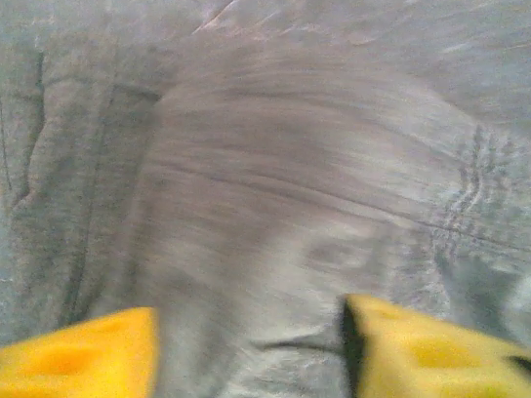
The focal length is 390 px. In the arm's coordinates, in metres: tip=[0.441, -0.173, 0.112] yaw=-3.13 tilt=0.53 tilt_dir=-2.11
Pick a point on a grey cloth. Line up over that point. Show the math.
Grey cloth: pixel (229, 184)
Where the gripper would land: (190, 245)
Offset right in the image ~ 0.020 m
Offset up in the image ~ 0.029 m
Image right, in the arm's axes = (cos(yaw), sin(yaw)) = (cos(-3.13), sin(-3.13)) = (-1.000, -0.012)
Image up, in the arm's axes = (-sin(yaw), cos(yaw)) = (0.012, -1.000)
Move = offset right * image right + offset up * image up = 0.020 * (-1.000, -0.012) + 0.029 * (0.012, -1.000) = (-0.020, -0.029) m
Target = tip + move = (0.441, -0.173) + (-0.020, -0.029) = (0.421, -0.202) m
Distance to move = sqrt((-0.020)**2 + (-0.029)**2) = 0.035 m
Lined up before moving (within 0.02 m)? 0.035 >= 0.02, so no
